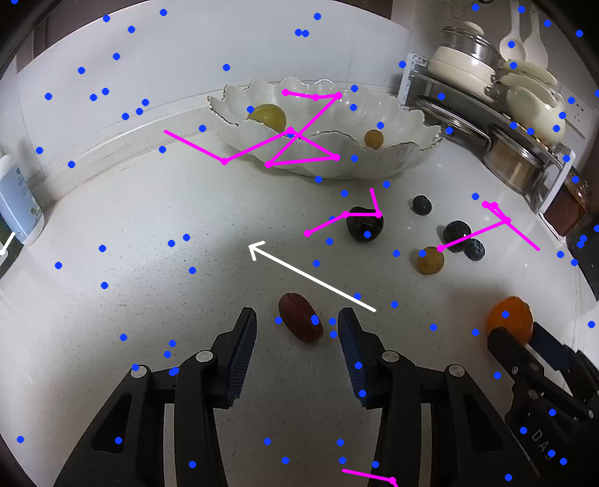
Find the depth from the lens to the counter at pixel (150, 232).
around 17.3 cm

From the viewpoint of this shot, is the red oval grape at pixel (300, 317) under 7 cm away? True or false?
false

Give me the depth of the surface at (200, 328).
around 12.9 cm

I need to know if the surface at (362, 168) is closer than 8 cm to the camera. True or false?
false

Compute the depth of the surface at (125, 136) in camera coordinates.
around 23.4 cm

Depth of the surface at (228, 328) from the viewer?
around 13.0 cm

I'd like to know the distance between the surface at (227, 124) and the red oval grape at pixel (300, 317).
around 17.3 cm

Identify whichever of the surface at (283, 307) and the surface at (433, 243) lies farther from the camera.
the surface at (433, 243)

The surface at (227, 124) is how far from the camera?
around 17.7 cm

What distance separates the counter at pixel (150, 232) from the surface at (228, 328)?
around 11.7 cm

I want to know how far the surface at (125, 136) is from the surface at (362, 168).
around 32.7 cm

